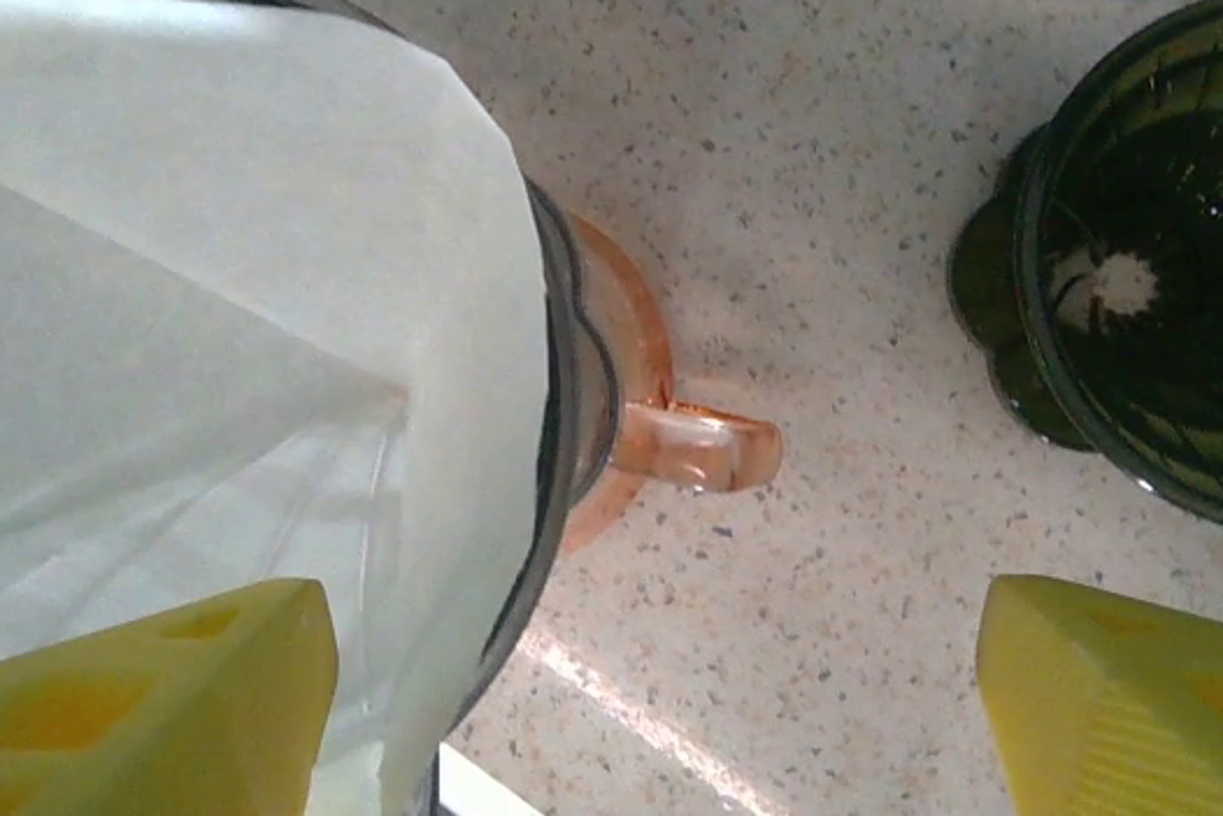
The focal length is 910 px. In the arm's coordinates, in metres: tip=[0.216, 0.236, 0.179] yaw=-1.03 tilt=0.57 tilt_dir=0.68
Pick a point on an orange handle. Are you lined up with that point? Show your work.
Orange handle: pixel (696, 442)
Spot straight below the gripper: (693, 500)
Error right in the image ≈ 0.001 m
Error up in the image ≈ 0.013 m
Image right, in the arm's axes = (cos(yaw), sin(yaw)) = (cos(-1.03), sin(-1.03)) = (0.515, -0.857)
Image up, in the arm's axes = (-sin(yaw), cos(yaw)) = (0.857, 0.515)
Move = error right × image right + error up × image up = 0.001 × (0.515, -0.857) + 0.013 × (0.857, 0.515) = (0.012, 0.006) m
Goal = tip + move = (0.216, 0.236) + (0.012, 0.006) = (0.228, 0.242) m
Distance to move = √(0.012² + 0.006²) = 0.013 m
Lined up (within 0.02 m)? 0.013 < 0.02, so yes
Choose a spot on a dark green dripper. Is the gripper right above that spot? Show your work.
Dark green dripper: pixel (1219, 280)
Spot straight below the gripper: (693, 500)
Error right in the image ≈ 0.136 m
Error up in the image ≈ 0.049 m
Image right, in the arm's axes = (cos(yaw), sin(yaw)) = (cos(-1.03), sin(-1.03)) = (0.515, -0.857)
Image up, in the arm's axes = (-sin(yaw), cos(yaw)) = (0.857, 0.515)
Move = error right × image right + error up × image up = 0.136 × (0.515, -0.857) + 0.049 × (0.857, 0.515) = (0.112, -0.091) m
Goal = tip + move = (0.216, 0.236) + (0.112, -0.091) = (0.328, 0.145) m
Distance to move = √(0.112² + (-0.091)²) = 0.144 m
Lined up (within 0.02 m)? 0.144 ≥ 0.02, so no
